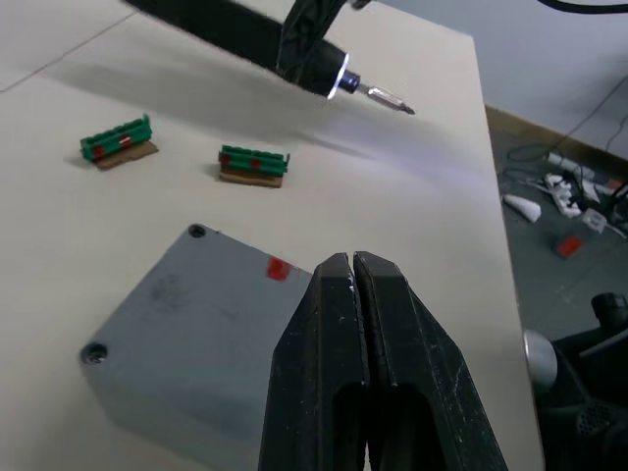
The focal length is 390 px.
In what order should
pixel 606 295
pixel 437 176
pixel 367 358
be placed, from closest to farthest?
1. pixel 367 358
2. pixel 437 176
3. pixel 606 295

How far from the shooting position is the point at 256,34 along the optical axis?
11.19 inches

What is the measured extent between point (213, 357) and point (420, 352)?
0.086 meters

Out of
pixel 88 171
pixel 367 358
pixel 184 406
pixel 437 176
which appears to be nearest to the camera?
pixel 367 358

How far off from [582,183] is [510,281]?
1.584 meters

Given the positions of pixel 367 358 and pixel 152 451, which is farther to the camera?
pixel 152 451

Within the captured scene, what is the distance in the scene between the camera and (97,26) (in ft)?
1.132

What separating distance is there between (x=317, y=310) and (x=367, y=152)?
0.258 meters

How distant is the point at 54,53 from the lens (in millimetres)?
311

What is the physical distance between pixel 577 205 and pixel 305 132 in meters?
1.516

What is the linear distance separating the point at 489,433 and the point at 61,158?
0.893ft

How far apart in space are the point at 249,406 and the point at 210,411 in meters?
0.012

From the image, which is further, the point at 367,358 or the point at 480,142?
the point at 480,142

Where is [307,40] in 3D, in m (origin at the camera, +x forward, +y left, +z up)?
(0.279, 0.006, 0.140)

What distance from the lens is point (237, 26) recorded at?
28.3cm

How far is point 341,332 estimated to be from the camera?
0.207 feet

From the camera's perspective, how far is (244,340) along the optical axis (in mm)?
134

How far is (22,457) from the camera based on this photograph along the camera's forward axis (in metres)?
0.136

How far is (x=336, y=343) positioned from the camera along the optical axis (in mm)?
61

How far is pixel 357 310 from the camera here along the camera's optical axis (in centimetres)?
6.8

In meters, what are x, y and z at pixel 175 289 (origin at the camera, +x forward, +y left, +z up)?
(0.141, 0.051, -0.020)

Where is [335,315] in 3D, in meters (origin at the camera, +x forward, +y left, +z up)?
(0.066, -0.003, -0.014)

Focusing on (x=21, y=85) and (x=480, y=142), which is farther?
(x=480, y=142)
